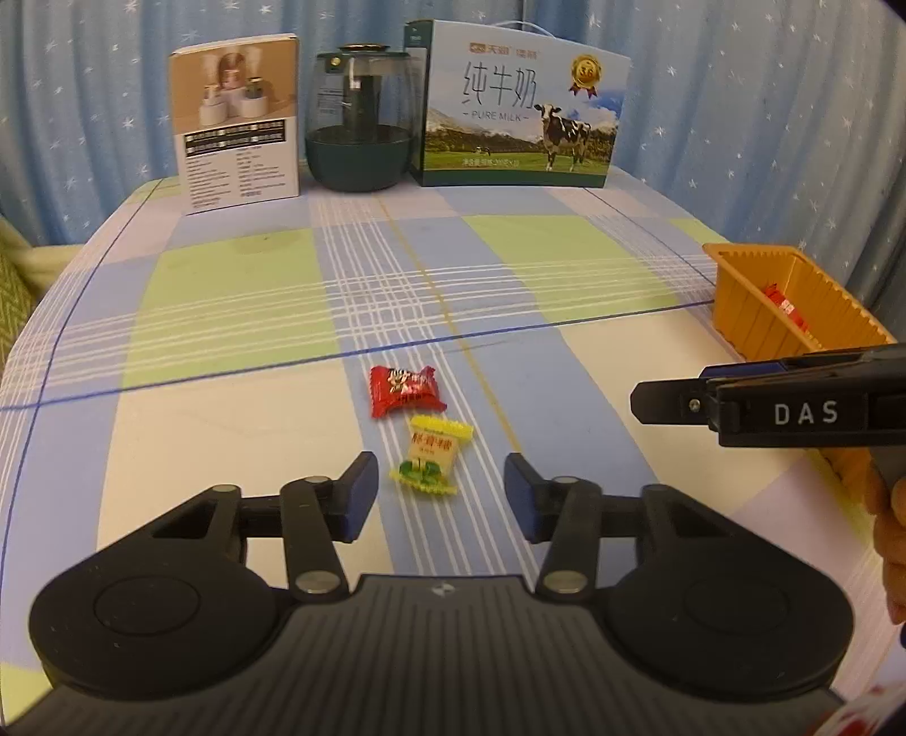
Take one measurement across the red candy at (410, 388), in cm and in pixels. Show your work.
Physical span ≈ 3.7 cm
Edges: (369, 393), (437, 385)
Span in the image = √((437 - 369)² + (393 - 385)²) = 68 px
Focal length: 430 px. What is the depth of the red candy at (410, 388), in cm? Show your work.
Distance = focal length × physical span / span in the image = 430 × 3.7 / 68 = 23.4 cm
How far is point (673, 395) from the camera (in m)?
0.16
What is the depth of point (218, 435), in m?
0.20
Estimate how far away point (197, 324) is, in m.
0.26
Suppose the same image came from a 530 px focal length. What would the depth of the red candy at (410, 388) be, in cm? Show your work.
Distance = focal length × physical span / span in the image = 530 × 3.7 / 68 = 28.8 cm
